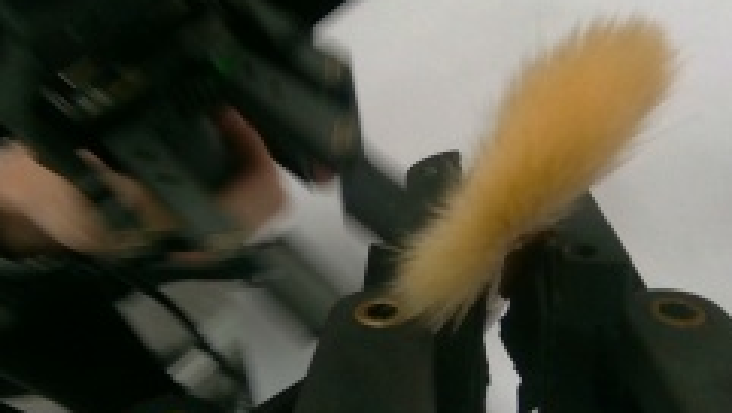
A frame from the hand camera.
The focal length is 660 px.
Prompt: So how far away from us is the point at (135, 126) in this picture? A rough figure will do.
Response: 7 in

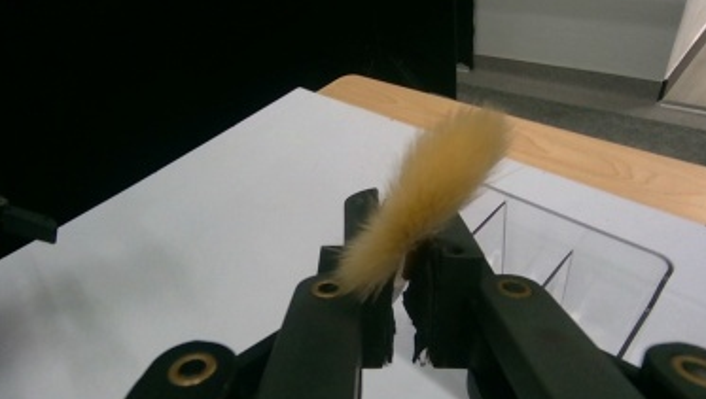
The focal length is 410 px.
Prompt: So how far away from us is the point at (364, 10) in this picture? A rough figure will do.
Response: 49 in

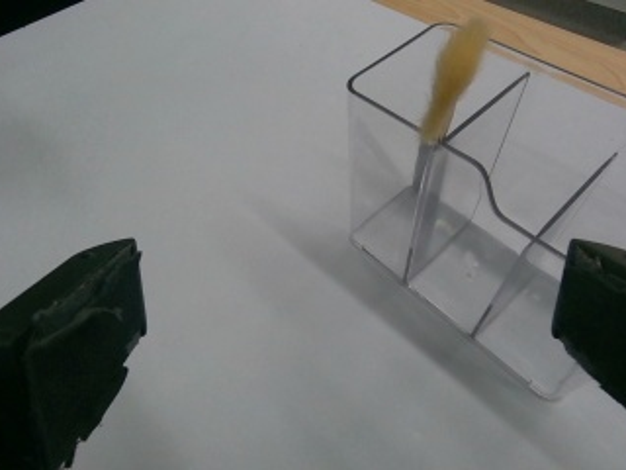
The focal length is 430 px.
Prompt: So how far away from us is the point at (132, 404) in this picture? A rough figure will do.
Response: 8 in

